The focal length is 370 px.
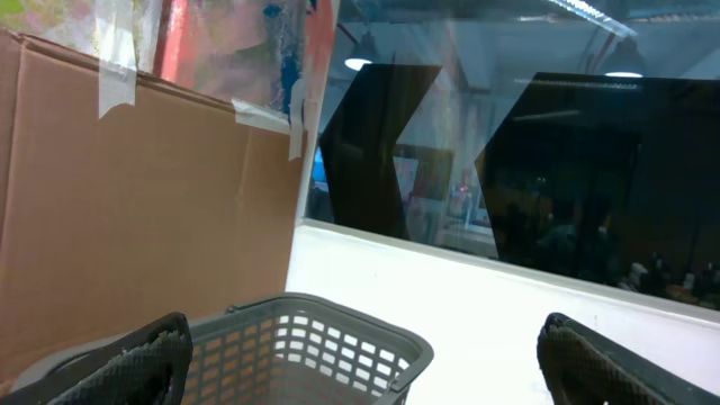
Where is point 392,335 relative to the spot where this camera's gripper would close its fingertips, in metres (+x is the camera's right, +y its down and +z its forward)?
(0.049, 0.180, 0.493)

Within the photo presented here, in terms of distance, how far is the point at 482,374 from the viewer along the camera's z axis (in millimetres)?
790

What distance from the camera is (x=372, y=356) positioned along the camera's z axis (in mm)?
599

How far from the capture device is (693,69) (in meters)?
0.69

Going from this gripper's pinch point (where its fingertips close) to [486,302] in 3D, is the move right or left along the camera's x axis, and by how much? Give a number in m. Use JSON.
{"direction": "right", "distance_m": 0.270}

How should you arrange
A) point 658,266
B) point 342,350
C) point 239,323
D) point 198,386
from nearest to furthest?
point 198,386 → point 239,323 → point 342,350 → point 658,266

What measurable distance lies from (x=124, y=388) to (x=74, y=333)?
0.57 meters

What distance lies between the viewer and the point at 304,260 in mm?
958

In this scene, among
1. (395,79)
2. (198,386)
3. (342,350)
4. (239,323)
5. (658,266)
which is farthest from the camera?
(395,79)

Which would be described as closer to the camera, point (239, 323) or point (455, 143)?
point (239, 323)

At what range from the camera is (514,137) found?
0.80m

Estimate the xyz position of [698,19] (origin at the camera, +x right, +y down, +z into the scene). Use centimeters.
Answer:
(63.5, -34.7, 68.7)

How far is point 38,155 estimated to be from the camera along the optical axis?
42.5 cm

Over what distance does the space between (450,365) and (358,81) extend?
2.330 feet

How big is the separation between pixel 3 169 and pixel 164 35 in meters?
0.27

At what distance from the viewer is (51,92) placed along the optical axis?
423 mm

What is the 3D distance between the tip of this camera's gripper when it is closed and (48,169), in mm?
513

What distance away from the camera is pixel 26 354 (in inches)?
17.94

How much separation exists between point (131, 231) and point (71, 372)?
1.852 feet

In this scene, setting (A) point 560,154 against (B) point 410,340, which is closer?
(B) point 410,340

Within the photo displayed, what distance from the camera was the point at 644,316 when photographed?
2.245ft

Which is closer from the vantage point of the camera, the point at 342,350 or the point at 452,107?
the point at 342,350

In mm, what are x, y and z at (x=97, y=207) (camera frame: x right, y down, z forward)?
(-361, 6, 493)

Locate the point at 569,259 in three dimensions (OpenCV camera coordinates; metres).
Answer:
(0.435, 0.118, 0.761)

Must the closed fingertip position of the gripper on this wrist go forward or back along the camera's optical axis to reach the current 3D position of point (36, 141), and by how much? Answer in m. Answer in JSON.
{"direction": "forward", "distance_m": 0.325}

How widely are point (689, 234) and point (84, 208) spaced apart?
101.8 cm

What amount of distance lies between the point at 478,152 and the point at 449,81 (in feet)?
0.59
